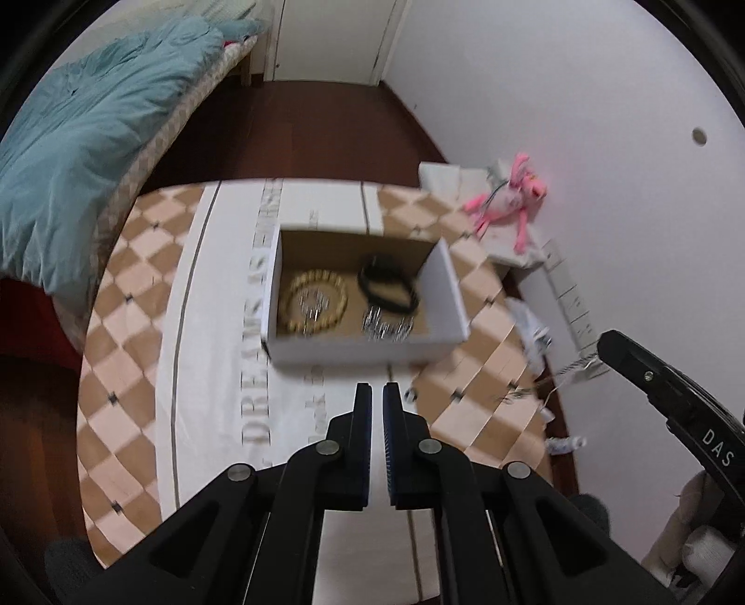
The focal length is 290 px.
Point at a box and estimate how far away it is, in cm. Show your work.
Pixel: (441, 328)
Edges: (363, 364), (371, 235)
Apparent size = √((371 − 363)² + (364 − 235)²) = 129 px
True size ≈ 13.2 cm
Depth = focal length × true size / apparent size = 290 × 13.2 / 129 = 29.7 cm
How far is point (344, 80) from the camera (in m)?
1.70
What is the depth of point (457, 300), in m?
0.27
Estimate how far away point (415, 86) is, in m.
1.35
